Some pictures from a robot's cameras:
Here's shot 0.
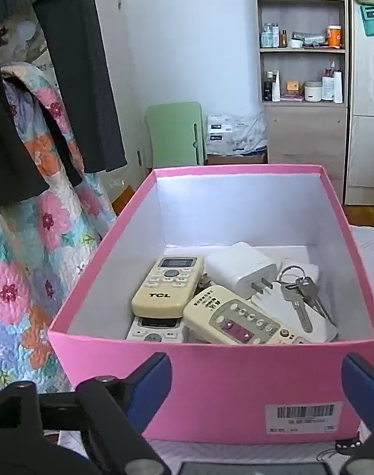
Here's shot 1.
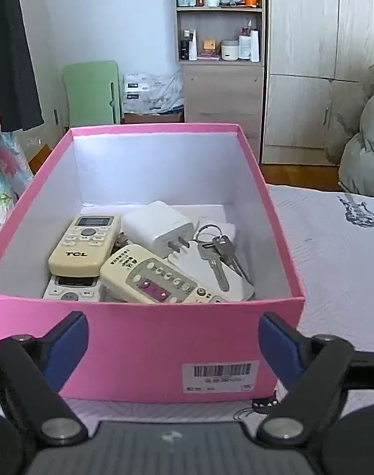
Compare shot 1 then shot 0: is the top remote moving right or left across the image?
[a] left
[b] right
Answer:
[b]
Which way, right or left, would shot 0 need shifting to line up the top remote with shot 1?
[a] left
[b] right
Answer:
[a]
